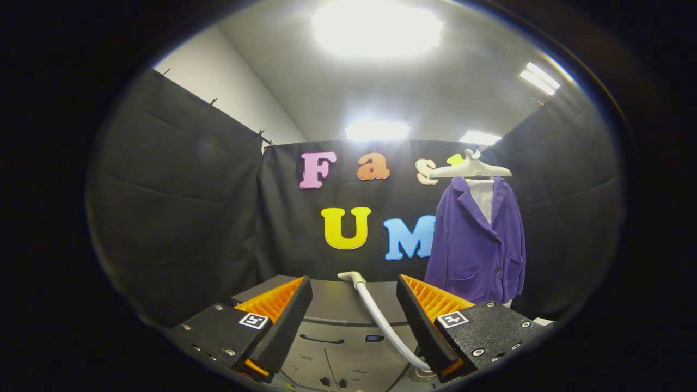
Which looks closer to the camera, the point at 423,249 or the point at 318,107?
the point at 423,249

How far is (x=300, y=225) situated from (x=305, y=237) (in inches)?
3.48

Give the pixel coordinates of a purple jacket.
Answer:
(477,245)

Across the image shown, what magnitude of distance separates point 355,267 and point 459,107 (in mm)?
2804

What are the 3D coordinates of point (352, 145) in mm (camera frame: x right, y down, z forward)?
(-9, -484, 1249)

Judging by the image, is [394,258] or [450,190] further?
[394,258]

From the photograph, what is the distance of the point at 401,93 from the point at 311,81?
115.6 cm

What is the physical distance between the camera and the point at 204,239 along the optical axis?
59.5cm

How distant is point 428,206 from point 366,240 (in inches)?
18.82

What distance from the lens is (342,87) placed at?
173.4cm

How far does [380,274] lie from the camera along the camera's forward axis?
99.9 cm

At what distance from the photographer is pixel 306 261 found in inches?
39.69

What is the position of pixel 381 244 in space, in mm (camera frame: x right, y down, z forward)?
(172, 292, 1055)

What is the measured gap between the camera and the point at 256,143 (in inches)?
43.02

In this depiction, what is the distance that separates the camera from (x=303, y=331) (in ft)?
1.005

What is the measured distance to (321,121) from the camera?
7.942 ft

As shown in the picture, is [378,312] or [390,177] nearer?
[378,312]

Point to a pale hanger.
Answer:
(470, 169)

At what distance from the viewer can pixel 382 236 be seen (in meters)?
1.073
